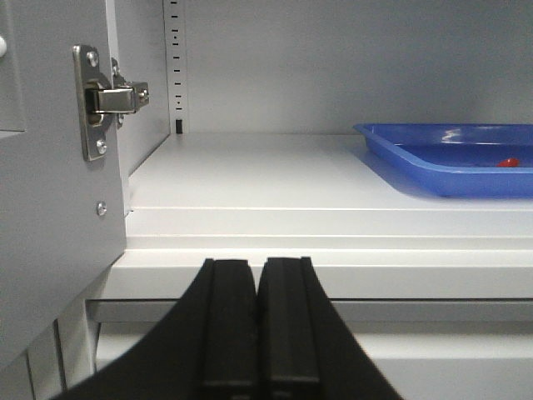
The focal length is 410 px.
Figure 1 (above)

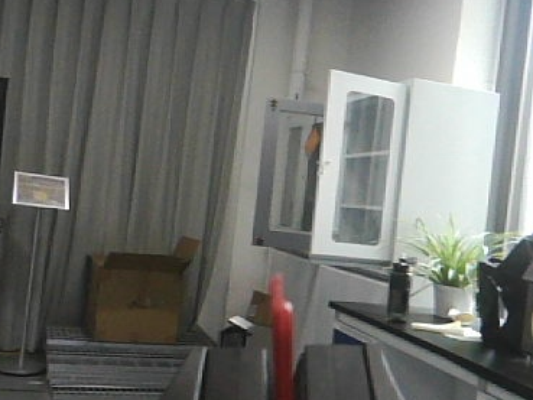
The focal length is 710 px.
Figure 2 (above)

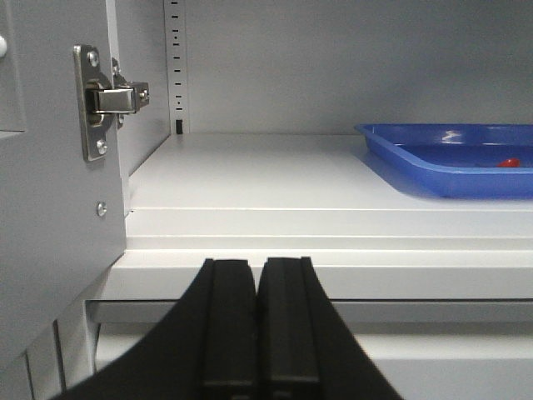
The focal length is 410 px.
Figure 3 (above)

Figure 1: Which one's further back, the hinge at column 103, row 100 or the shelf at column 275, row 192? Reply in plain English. I think the shelf.
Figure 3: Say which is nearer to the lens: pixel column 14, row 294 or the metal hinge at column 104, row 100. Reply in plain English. Pixel column 14, row 294 sits closer.
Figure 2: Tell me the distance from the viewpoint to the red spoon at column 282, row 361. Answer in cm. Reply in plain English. It's 10.0 cm away.
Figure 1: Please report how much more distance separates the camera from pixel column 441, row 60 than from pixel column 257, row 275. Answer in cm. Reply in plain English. My estimate is 40.9 cm.
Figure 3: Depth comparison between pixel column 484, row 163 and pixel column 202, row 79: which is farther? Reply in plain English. Pixel column 202, row 79 is the more distant one.
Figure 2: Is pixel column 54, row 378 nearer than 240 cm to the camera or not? No
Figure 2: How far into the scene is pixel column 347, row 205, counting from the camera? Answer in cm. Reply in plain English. About 292.2 cm.
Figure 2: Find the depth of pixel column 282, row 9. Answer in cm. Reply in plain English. Around 482.5 cm.
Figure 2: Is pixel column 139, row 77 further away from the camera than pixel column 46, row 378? Yes
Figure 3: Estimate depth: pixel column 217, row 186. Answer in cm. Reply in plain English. It's roughly 40.1 cm from the lens.
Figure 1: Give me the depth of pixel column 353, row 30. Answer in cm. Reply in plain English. That's 64.9 cm.
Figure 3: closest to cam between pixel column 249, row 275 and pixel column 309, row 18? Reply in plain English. The closer one is pixel column 249, row 275.
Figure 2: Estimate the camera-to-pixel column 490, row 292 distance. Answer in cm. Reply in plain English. It's about 222.4 cm away.
